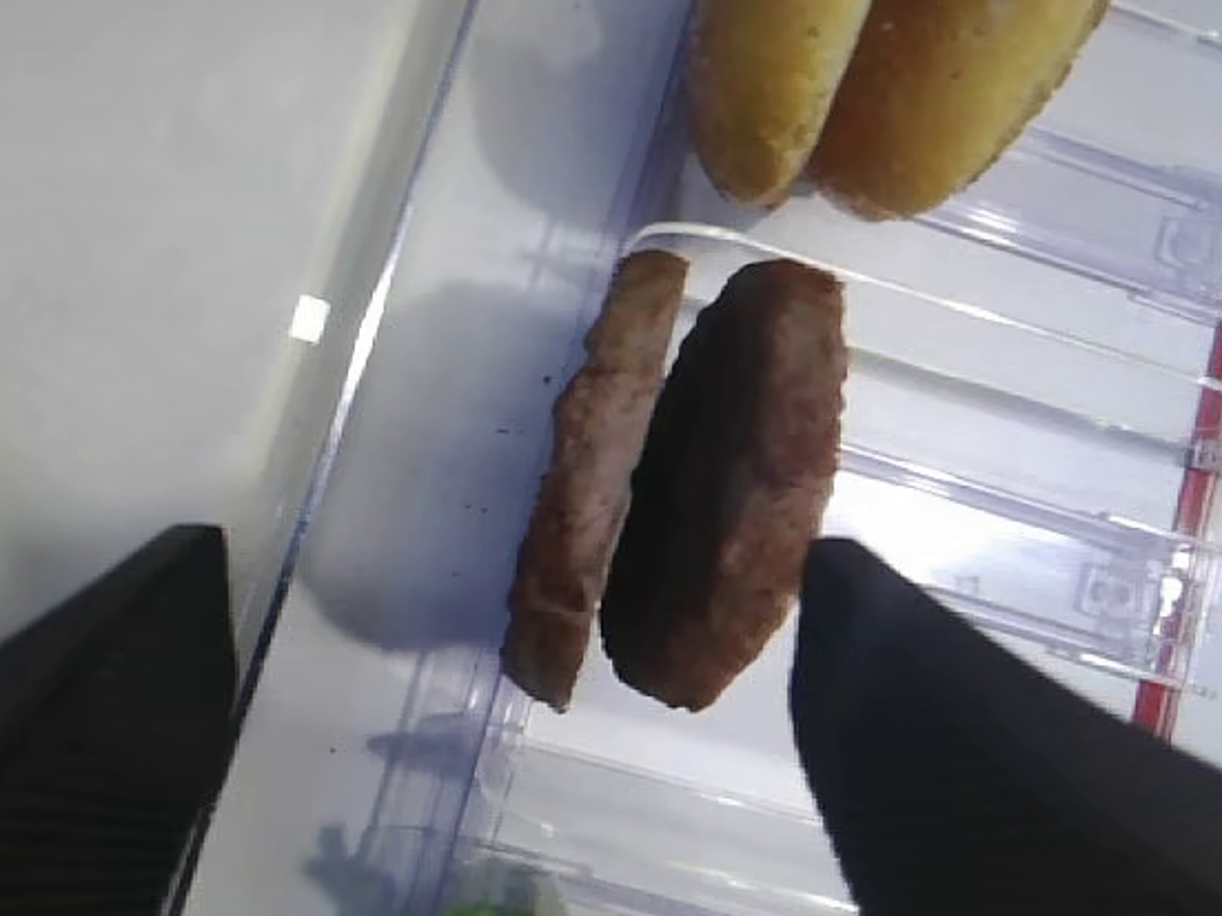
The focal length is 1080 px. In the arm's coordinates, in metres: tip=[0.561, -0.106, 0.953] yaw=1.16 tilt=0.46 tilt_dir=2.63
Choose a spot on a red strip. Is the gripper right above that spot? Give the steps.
Red strip: pixel (1156, 704)
Spot straight below the gripper: (505, 542)
Gap right in the picture ≈ 0.173 m
Gap up in the picture ≈ -0.048 m
Picture right, in the arm's axes = (cos(yaw), sin(yaw)) = (cos(1.16), sin(1.16)) = (0.399, 0.917)
Picture up, in the arm's axes = (-sin(yaw), cos(yaw)) = (-0.917, 0.399)
Move = gap right * picture right + gap up * picture up = 0.173 * (0.399, 0.917) + (-0.048) * (-0.917, 0.399) = (0.113, 0.139) m
Goal = tip + move = (0.561, -0.106) + (0.113, 0.139) = (0.674, 0.033) m
Distance to move = sqrt(0.113^2 + 0.139^2) = 0.179 m
Lined up (within 0.02 m)? 0.179 >= 0.02, so no
